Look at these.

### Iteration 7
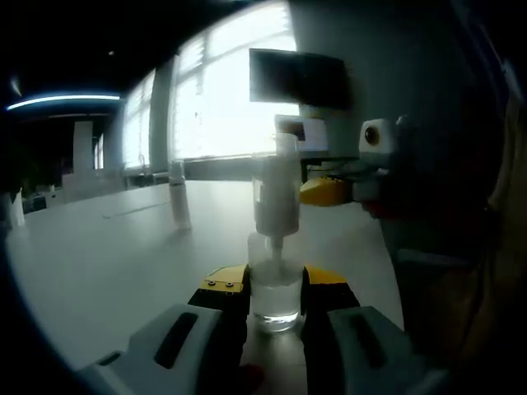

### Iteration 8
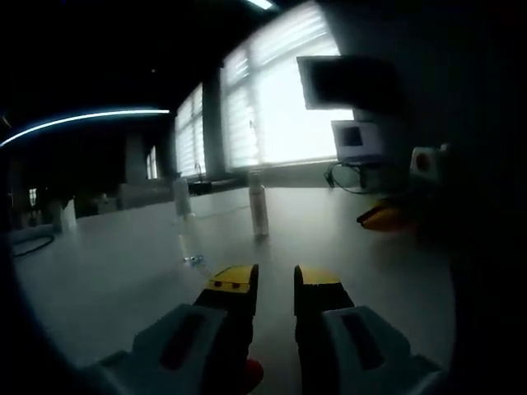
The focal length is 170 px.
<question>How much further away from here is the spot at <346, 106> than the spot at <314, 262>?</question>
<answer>601 millimeters</answer>
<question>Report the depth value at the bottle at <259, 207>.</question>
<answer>317 millimeters</answer>
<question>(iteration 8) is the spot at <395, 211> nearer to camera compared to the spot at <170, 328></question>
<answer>no</answer>
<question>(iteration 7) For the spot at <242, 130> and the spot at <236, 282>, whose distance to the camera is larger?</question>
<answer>the spot at <242, 130></answer>
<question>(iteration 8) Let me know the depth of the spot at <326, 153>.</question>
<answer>1359 millimeters</answer>
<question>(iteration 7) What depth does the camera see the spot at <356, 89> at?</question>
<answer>863 millimeters</answer>
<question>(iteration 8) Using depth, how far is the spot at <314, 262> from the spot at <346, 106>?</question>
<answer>916 millimeters</answer>
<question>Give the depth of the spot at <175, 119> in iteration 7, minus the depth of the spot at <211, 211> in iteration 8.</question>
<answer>1188 millimeters</answer>
